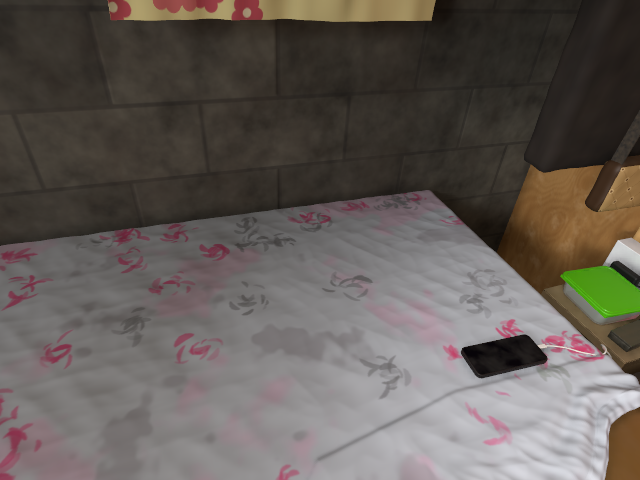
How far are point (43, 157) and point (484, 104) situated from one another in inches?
48.58

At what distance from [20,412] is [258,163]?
30.09 inches

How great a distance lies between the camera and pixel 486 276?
3.380 ft

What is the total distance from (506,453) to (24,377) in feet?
2.791

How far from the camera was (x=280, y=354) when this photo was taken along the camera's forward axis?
80.8 centimetres

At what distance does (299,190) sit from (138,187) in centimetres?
45.1

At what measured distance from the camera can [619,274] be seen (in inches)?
41.46

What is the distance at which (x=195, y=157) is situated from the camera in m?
1.086

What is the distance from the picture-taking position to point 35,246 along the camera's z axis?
104.4 cm

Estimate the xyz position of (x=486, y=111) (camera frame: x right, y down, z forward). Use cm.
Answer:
(52.9, -40.8, 129.4)

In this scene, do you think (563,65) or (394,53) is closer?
(563,65)

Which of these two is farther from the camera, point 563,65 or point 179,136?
point 179,136

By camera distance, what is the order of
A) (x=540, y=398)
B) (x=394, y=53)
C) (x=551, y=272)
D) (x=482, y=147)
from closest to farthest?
(x=540, y=398) < (x=394, y=53) < (x=482, y=147) < (x=551, y=272)

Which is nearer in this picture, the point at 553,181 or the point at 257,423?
the point at 257,423

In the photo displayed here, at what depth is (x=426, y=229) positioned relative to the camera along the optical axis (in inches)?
46.78

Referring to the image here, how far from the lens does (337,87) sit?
109.6cm

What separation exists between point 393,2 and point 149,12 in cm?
49.3

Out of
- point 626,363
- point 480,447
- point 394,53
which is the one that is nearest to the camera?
point 480,447

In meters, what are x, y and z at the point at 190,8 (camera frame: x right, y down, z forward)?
(-0.242, -0.433, 0.762)

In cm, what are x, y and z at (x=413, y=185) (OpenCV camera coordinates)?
(31.6, -18.4, 137.9)

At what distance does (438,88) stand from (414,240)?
1.494ft

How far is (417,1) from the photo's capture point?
0.876 m

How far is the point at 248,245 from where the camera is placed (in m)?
1.088
